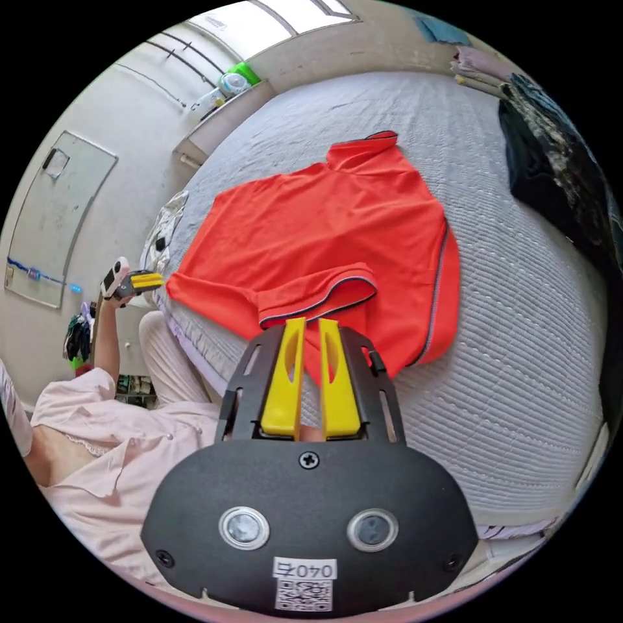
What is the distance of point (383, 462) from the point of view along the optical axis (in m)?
0.041

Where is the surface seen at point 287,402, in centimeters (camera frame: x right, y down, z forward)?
(-0.8, 3.3, 6.7)

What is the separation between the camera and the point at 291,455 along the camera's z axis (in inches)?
1.76

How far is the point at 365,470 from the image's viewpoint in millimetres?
40

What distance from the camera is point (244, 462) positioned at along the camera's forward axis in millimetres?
42

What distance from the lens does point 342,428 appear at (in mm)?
59

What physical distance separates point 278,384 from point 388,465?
52mm

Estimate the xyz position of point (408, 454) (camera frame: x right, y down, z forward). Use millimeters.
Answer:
(32, 43, 43)

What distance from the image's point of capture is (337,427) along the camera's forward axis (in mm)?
59

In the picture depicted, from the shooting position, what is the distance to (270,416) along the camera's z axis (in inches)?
2.44

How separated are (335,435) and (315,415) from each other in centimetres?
14.7

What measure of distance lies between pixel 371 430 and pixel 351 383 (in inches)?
0.89

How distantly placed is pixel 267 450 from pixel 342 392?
3.8cm

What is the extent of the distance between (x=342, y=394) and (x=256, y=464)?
4.2 cm

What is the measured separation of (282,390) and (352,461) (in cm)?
3.9

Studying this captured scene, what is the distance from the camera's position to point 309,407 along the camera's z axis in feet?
0.632

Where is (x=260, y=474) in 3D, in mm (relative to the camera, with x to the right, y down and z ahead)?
(-14, 45, 39)

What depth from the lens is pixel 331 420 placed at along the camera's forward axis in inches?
2.41
